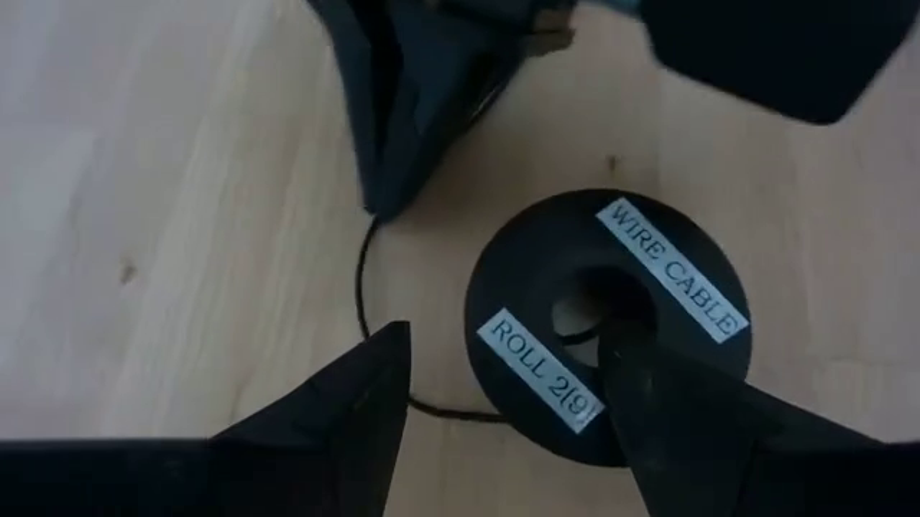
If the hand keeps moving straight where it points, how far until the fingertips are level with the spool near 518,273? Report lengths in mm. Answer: The spool near 518,273: 9 mm.
